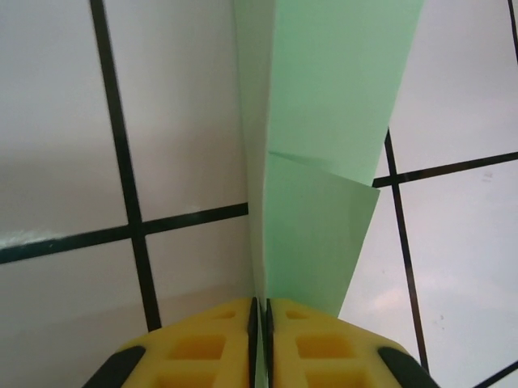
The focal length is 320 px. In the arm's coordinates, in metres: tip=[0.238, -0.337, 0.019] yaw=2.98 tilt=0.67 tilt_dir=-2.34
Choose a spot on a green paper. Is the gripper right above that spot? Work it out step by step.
Green paper: pixel (319, 267)
Going straight down, the gripper lands at: (247, 302)
Offset right in the image: about 0.025 m
Offset up in the image: about 0.010 m
Image right, in the arm's axes = (cos(yaw), sin(yaw)) = (cos(2.98), sin(2.98)) = (-0.987, 0.161)
Image up, in the arm's axes = (-sin(yaw), cos(yaw)) = (-0.161, -0.987)
Move = offset right * image right + offset up * image up = 0.025 * (-0.987, 0.161) + 0.010 * (-0.161, -0.987) = (-0.026, -0.006) m
New position = tip + move = (0.238, -0.337) + (-0.026, -0.006) = (0.212, -0.343) m
Length of the move = sqrt((-0.026)^2 + (-0.006)^2) = 0.027 m
Lined up (within 0.02 m)? 0.027 >= 0.02, so no
